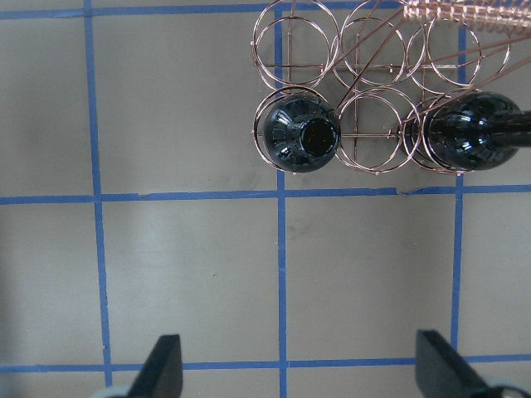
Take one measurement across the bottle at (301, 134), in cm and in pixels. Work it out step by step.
Physical size: about 6.9 cm
Opposite edges: (301, 94), (301, 172)
Size in the image = 172 - 94 = 78 px
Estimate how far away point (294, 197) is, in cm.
50.6
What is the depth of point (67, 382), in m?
0.532
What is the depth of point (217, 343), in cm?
52.6
